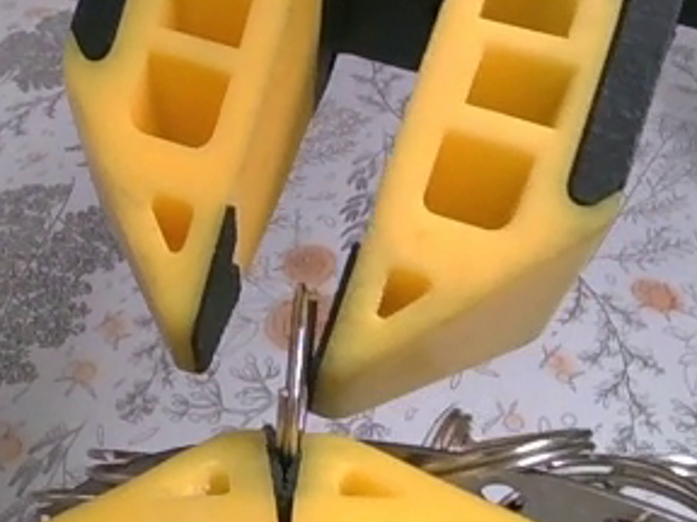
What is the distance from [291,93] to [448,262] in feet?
0.124

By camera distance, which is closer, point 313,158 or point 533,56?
point 533,56

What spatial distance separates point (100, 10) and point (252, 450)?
5.9 centimetres

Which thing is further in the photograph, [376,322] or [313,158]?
[313,158]

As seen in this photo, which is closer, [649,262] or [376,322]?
[376,322]

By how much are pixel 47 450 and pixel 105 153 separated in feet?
1.023

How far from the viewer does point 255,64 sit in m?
0.112

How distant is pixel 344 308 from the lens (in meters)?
0.107

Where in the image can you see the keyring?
(296, 392)

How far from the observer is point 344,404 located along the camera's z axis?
11.1 cm

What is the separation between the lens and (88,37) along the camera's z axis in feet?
0.368

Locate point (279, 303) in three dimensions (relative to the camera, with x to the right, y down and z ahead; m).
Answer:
(-0.034, 0.019, 0.456)

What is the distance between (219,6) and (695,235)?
0.419m

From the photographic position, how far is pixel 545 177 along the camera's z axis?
109 mm

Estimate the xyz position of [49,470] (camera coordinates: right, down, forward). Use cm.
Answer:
(-12.1, 8.4, 38.5)

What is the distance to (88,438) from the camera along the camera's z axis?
0.397m

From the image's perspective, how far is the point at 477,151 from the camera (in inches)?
4.34

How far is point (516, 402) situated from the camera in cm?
41.1
